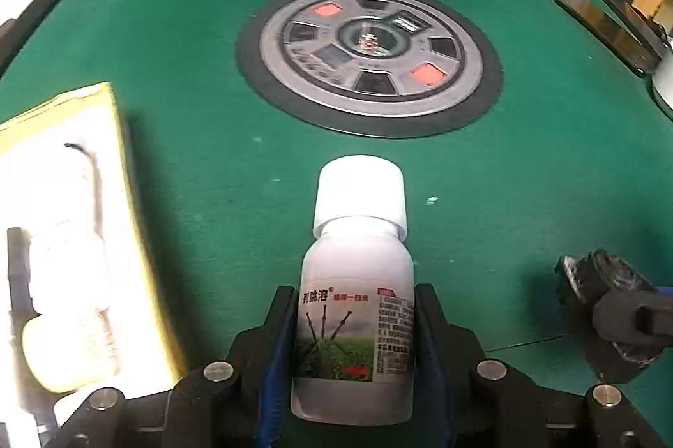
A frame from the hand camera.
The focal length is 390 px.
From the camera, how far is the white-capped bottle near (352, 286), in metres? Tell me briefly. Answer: From where the picture was taken, the white-capped bottle near (352, 286) is about 0.10 m away.
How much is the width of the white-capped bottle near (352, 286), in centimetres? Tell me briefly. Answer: Side to side, the width of the white-capped bottle near (352, 286) is about 3 cm.
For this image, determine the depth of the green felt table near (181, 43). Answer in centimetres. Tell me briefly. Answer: From the lens, the green felt table near (181, 43) is about 30 cm away.
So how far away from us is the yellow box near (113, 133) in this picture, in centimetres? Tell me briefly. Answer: The estimated depth of the yellow box near (113, 133) from the camera is 20 cm.
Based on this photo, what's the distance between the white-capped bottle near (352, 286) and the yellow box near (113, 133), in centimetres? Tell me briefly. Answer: Straight-line distance, the white-capped bottle near (352, 286) to the yellow box near (113, 133): 18 cm.
